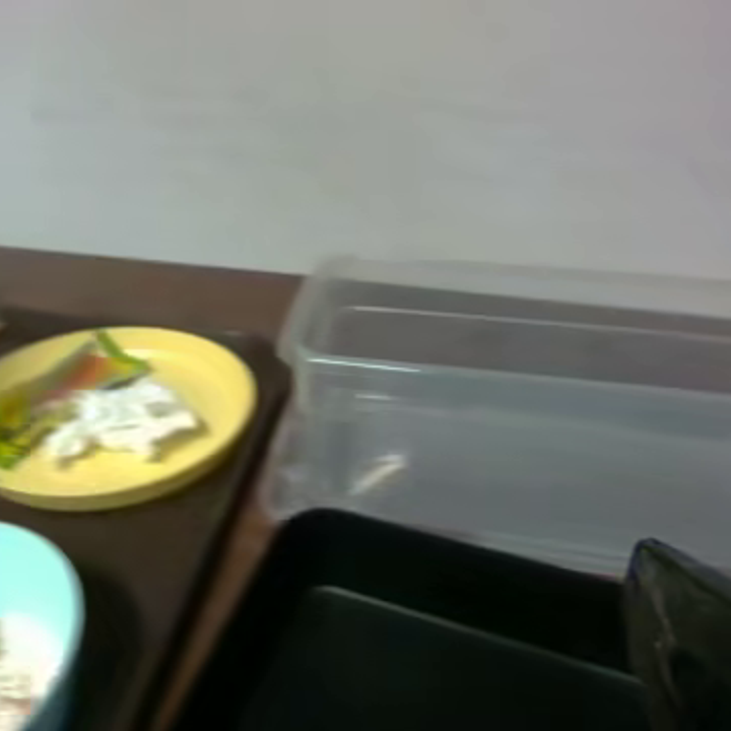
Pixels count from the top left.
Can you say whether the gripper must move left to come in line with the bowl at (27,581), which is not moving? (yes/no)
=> Yes
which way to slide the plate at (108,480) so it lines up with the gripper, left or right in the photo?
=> Right
